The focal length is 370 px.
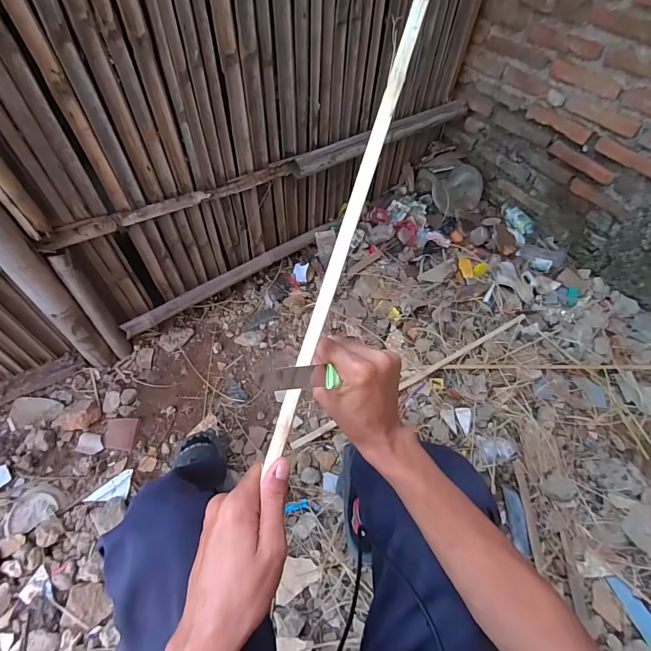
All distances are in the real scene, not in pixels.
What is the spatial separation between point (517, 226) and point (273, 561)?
1540 mm

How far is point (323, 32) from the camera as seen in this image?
93.6cm

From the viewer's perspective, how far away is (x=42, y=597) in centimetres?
79.8

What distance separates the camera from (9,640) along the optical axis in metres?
0.76

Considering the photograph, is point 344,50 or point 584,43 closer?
point 344,50

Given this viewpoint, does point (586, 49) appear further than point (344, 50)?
Yes

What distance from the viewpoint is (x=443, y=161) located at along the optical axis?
1.56 m

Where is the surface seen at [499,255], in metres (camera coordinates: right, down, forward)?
(0.635, -0.260, 1.409)

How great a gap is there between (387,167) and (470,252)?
473 mm

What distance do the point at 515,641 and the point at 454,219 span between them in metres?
1.36

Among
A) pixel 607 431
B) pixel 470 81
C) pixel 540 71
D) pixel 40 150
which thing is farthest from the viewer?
pixel 470 81

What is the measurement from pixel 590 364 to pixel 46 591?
1538 mm

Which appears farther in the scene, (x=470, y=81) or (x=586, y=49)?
(x=470, y=81)

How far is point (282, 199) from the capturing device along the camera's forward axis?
1.22 meters

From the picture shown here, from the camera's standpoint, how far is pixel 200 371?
3.764ft

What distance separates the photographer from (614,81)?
111.8 cm

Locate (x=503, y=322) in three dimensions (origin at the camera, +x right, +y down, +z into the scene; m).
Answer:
(0.576, -0.011, 1.255)

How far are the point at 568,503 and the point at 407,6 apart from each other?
1376 millimetres

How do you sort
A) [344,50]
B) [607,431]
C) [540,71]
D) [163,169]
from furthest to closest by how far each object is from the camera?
[540,71] > [607,431] > [344,50] > [163,169]

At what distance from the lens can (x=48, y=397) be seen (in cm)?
106.7

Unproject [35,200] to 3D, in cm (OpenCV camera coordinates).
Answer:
(-62.6, -26.9, 77.0)

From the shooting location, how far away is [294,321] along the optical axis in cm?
124.7

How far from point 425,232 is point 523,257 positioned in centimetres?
37.8
